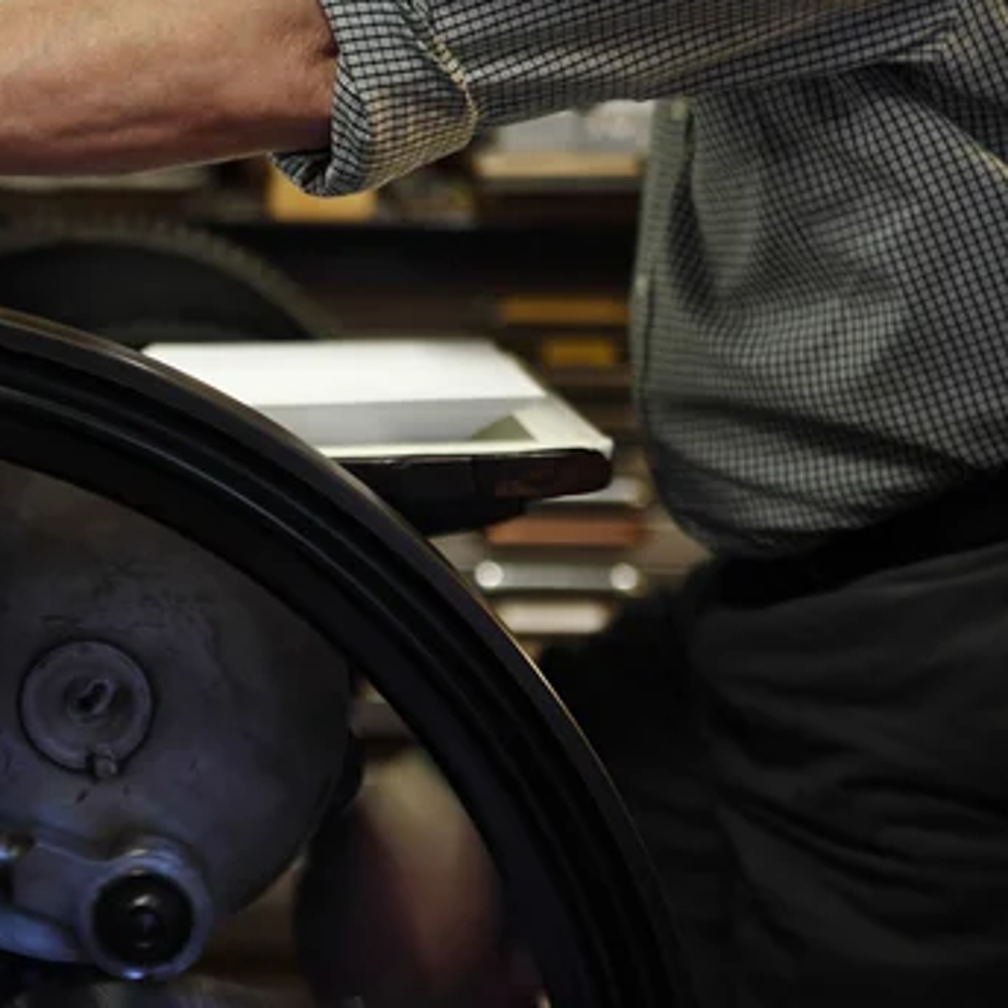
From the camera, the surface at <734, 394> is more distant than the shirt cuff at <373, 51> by 185 millimeters.
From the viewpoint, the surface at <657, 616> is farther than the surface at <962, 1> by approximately 320 millimeters.
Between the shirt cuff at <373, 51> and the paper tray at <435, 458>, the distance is 170 millimeters.
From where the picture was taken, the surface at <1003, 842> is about 1218 millimeters away.
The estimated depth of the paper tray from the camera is 1148 millimeters.
